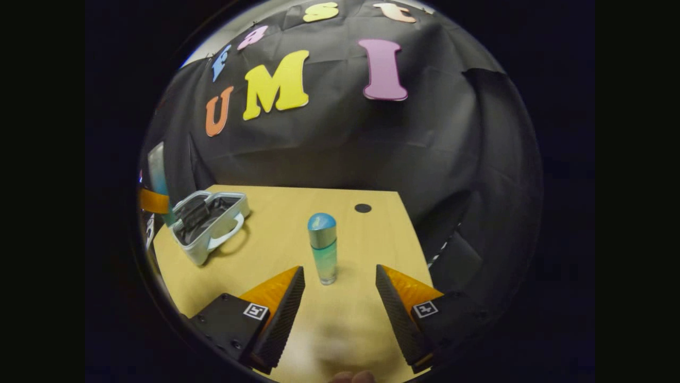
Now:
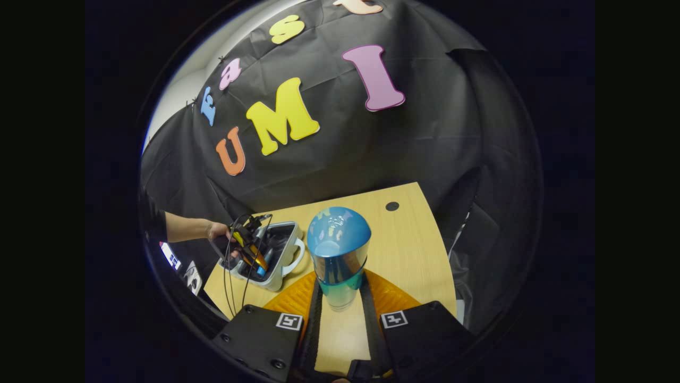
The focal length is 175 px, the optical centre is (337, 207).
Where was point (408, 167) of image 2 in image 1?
[391, 173]
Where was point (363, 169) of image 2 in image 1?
[343, 160]
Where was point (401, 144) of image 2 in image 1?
[393, 142]
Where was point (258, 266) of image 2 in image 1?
[191, 230]
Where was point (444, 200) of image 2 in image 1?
[425, 220]
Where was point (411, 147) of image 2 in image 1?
[404, 148]
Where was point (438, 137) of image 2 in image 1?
[435, 145]
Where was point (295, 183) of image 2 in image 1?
[266, 159]
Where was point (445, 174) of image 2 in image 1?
[432, 188]
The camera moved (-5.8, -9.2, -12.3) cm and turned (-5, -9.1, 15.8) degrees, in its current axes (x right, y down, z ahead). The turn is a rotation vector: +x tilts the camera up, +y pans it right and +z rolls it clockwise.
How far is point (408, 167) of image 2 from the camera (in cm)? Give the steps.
In image 1: (391, 173)
Lens distortion: too large to triangulate
Depth by eye ≈ 73.8 cm
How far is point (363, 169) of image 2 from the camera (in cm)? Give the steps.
In image 1: (343, 160)
Lens distortion: too large to triangulate
Depth by eye ≈ 78.5 cm
